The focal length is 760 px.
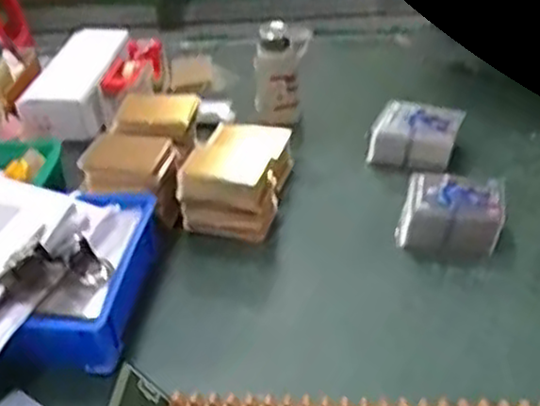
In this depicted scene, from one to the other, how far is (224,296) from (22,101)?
43.8 cm

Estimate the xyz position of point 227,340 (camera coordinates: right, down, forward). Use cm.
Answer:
(-3.9, 12.7, 70.0)

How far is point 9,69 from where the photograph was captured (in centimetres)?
103.2

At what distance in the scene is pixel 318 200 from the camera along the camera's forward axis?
87.5 centimetres

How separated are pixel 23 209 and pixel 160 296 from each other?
170mm

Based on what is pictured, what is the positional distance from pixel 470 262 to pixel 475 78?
38.3 centimetres

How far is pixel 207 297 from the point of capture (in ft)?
2.461

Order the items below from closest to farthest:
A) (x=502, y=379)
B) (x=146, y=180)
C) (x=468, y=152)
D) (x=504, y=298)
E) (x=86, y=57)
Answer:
(x=502, y=379)
(x=504, y=298)
(x=146, y=180)
(x=468, y=152)
(x=86, y=57)

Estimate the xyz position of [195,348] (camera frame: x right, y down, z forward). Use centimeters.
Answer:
(-6.8, 13.3, 68.9)

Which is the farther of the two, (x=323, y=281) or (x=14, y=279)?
(x=323, y=281)

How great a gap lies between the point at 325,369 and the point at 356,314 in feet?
0.245

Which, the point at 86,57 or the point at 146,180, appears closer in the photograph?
the point at 146,180

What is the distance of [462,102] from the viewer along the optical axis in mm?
1023

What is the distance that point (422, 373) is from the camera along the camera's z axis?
65.4 centimetres

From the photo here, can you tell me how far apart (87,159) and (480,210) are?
16.38 inches

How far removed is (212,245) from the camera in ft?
2.682

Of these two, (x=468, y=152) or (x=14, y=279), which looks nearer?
(x=14, y=279)

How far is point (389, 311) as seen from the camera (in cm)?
71.6

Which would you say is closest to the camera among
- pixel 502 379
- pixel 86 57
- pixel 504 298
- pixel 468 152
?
pixel 502 379

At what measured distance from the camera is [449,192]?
2.565 feet

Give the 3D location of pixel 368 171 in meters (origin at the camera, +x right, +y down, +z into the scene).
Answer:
(0.117, -0.037, 0.896)

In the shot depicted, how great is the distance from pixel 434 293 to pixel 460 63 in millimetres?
489

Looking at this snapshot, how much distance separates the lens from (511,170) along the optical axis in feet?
2.896
